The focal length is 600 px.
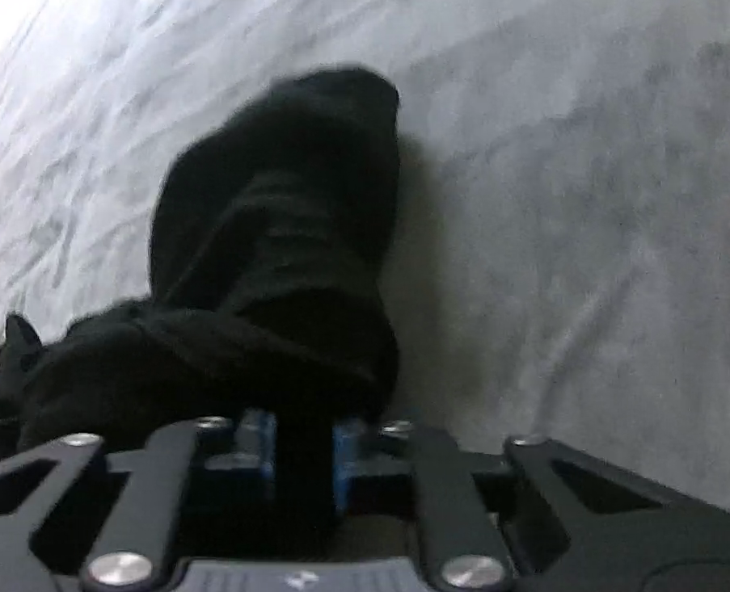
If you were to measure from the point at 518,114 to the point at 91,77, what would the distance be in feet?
1.389

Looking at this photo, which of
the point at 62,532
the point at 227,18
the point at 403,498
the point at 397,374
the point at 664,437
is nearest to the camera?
the point at 62,532

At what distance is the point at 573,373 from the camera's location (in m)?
0.148

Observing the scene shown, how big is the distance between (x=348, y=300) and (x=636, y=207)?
0.083 m

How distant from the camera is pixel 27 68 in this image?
2.178ft

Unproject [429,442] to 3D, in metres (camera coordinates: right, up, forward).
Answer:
(0.011, -0.024, 0.097)

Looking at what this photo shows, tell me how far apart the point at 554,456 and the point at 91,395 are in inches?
4.22

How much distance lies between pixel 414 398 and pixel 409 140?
0.316 feet

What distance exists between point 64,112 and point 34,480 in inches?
19.29

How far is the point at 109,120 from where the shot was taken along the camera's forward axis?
393 millimetres

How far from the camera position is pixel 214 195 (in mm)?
174

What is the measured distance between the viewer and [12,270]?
0.391 meters

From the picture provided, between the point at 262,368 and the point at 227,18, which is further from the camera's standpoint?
the point at 227,18

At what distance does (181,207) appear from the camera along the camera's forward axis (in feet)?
0.586

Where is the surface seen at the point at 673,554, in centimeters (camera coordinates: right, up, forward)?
(3.7, -3.1, 5.9)

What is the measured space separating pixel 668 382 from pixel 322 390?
84 millimetres

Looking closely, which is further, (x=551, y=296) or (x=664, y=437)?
(x=551, y=296)

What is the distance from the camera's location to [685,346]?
132 millimetres

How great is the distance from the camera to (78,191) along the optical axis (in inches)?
14.75

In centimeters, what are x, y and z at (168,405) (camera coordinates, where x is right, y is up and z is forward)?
(-4.5, -2.6, 13.4)

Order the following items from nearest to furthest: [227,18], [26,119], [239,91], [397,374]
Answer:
[397,374] → [239,91] → [227,18] → [26,119]

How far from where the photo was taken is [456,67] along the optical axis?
21.6 centimetres

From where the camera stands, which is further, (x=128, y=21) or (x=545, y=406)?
(x=128, y=21)
